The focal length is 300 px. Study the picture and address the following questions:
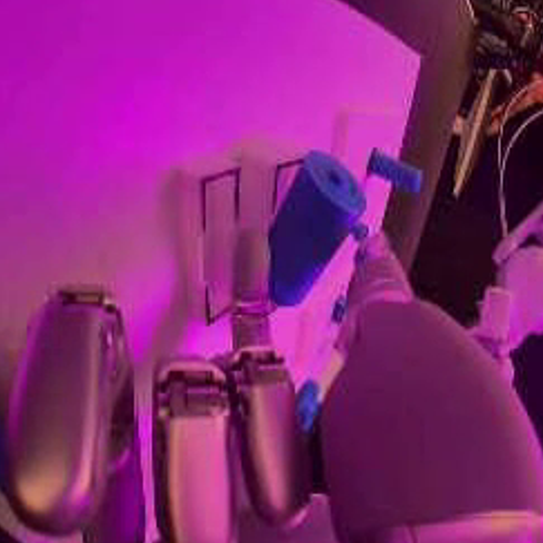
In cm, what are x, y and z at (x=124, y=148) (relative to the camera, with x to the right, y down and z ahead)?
(-4.8, -3.2, 9.0)

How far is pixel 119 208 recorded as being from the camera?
96mm

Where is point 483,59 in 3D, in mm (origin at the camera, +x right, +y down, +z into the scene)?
(436, -385, 494)

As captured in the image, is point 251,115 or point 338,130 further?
point 338,130

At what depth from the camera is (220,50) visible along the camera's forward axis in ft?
0.340

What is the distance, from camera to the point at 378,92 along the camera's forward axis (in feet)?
0.698

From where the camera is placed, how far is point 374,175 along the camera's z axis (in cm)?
25.4

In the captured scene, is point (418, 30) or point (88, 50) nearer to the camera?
point (88, 50)

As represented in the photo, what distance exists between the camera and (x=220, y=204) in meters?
0.115

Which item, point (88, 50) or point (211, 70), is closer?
point (88, 50)

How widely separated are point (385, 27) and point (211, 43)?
0.159 m

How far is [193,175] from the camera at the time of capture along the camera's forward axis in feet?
0.345

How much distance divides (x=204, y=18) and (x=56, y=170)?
6.3cm

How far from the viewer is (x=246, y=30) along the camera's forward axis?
109mm

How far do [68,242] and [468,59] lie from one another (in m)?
0.688

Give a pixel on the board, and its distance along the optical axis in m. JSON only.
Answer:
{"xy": [68, 126], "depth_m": 0.073}

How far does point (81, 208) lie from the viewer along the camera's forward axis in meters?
0.085

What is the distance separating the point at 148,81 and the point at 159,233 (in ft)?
0.146
